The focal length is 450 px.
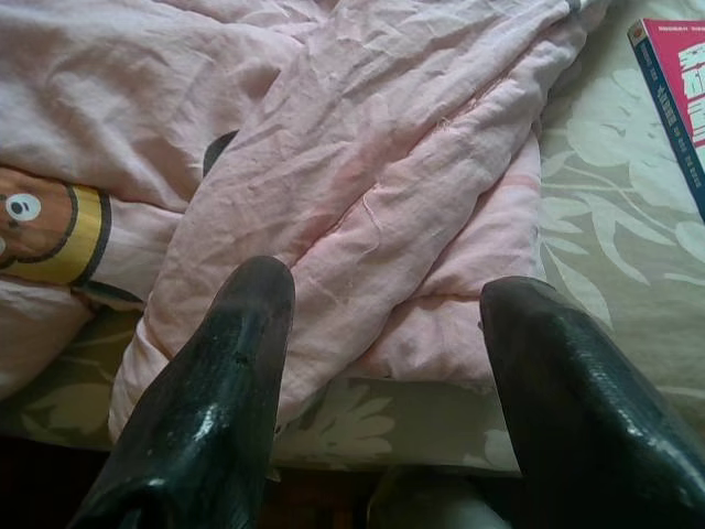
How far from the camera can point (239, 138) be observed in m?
0.20

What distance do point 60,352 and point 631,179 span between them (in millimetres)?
323

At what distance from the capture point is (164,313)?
0.612 ft

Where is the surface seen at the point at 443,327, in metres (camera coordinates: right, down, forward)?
(0.036, 0.027, 0.192)

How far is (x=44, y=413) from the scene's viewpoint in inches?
8.74

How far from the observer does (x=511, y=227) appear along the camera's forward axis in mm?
212

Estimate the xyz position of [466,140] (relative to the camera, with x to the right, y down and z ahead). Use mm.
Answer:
(49, -56, 203)

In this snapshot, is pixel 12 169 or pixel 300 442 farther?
pixel 300 442

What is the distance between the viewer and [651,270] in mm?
249

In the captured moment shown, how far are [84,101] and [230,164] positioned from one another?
69 millimetres

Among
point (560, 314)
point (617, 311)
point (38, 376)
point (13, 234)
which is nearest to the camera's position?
point (560, 314)

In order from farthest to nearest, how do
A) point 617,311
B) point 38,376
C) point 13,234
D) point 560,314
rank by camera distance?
1. point 617,311
2. point 38,376
3. point 13,234
4. point 560,314

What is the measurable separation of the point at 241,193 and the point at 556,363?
15.5cm

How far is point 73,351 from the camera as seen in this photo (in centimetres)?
21.3

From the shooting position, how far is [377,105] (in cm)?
20.3

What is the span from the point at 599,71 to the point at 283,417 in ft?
0.98

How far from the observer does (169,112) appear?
0.663ft

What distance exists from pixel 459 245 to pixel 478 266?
13 mm

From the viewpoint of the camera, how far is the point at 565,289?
0.24 m

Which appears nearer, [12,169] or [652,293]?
[12,169]

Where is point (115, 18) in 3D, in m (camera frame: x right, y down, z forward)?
(-0.115, -0.116, 0.207)

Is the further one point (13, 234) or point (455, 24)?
point (455, 24)

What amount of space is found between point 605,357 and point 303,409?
143 mm
